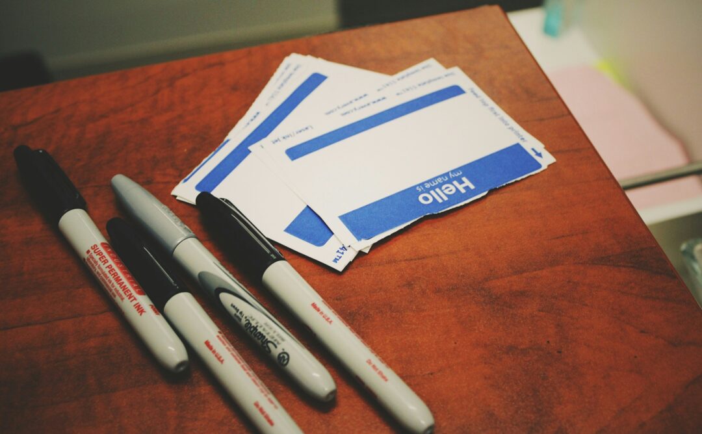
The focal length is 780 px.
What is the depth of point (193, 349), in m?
0.287
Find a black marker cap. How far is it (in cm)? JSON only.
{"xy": [143, 264], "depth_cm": 30.2}
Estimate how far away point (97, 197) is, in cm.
34.2
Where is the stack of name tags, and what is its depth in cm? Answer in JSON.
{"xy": [360, 155], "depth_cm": 35.3}
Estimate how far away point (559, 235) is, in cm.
32.3
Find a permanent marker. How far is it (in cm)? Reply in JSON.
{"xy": [226, 290], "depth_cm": 29.5}
